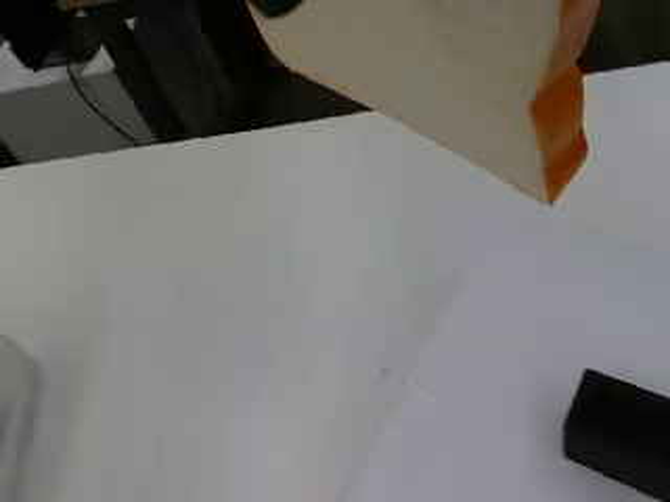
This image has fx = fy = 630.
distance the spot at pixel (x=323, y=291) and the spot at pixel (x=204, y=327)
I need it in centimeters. 10
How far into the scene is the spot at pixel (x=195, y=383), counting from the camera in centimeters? 48
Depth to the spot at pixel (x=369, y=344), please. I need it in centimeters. 46
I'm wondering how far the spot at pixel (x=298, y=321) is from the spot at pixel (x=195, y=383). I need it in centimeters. 9
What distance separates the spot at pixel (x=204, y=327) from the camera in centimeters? 51
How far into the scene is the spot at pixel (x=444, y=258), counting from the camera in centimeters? 47
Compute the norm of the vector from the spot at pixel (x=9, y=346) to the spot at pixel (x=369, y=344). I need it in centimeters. 29
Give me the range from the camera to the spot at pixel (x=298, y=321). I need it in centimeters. 49
